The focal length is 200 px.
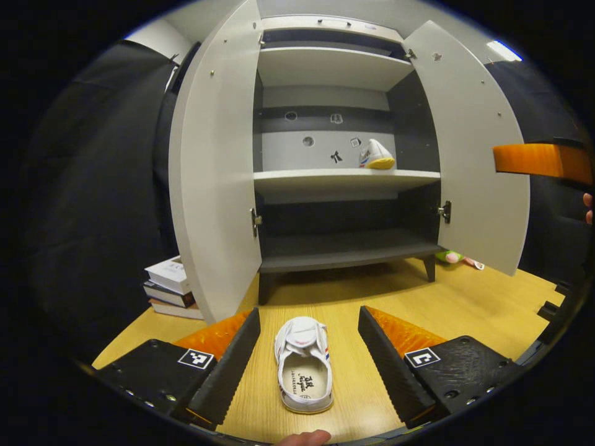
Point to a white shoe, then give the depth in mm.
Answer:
[304, 364], 230 mm

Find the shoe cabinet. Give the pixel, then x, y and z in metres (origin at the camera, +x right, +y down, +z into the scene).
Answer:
(346, 179), at (0.101, -0.102, 0.393)

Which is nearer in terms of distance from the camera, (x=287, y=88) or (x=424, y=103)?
(x=424, y=103)

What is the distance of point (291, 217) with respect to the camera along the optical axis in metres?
0.61

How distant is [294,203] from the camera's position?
1.979 feet

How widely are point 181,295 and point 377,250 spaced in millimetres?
451

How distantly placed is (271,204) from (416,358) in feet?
1.89

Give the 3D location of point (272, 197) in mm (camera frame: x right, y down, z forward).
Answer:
(-77, -88, 592)

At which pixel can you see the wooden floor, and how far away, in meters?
(464, 303), 0.290 meters

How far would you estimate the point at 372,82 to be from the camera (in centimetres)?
48.9

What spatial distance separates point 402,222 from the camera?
572 mm

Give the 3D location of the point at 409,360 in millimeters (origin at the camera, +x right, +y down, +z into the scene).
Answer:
(49, 72, 58)

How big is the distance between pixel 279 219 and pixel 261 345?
1.373 ft

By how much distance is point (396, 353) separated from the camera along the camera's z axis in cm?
7.0

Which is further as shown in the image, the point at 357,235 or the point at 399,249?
the point at 357,235

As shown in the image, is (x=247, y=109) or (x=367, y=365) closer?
(x=367, y=365)

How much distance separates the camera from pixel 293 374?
8.29 inches

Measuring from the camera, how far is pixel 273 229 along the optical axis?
2.044 ft

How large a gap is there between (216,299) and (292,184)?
0.32 m

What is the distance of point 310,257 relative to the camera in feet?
1.37
